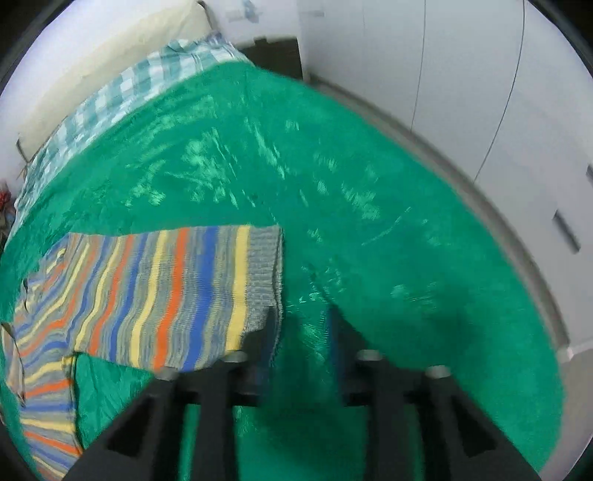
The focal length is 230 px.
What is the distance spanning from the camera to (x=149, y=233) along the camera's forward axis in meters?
0.174

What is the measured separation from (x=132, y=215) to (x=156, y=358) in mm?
156

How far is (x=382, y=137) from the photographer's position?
0.171 metres

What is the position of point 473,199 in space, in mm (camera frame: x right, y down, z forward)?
(781, -240, 774)

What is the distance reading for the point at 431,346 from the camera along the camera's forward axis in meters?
0.102

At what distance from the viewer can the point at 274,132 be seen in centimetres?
20.0

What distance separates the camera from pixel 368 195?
148 millimetres

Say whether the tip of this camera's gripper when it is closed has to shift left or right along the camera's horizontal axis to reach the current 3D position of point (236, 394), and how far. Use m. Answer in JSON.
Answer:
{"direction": "left", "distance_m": 0.022}

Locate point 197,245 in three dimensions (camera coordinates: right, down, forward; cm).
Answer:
(-7.2, -0.6, 15.4)

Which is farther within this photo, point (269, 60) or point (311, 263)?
point (269, 60)

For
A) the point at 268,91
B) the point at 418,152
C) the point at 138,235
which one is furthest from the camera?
the point at 418,152

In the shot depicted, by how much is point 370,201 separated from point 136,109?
851mm

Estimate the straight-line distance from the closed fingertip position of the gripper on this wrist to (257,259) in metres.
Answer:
0.044

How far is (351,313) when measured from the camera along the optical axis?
121mm

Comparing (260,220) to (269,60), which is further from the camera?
(269,60)

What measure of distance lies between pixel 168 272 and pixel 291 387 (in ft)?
0.388

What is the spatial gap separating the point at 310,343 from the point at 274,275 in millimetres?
45

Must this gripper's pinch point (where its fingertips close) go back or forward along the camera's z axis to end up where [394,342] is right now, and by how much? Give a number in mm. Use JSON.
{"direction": "back", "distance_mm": 21}

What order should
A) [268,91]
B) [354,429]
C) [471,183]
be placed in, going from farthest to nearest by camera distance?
[471,183] → [268,91] → [354,429]

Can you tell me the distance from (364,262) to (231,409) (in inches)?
4.11

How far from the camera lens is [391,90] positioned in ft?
2.673

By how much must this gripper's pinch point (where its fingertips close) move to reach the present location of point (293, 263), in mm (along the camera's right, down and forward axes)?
(-3, -31, 11)

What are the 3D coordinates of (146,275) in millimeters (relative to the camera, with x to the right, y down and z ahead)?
(-122, 18, 156)

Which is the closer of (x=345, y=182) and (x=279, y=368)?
(x=279, y=368)

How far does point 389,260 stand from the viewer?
127 mm

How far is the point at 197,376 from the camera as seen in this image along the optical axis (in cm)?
7.1

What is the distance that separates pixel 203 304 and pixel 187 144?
0.679 feet
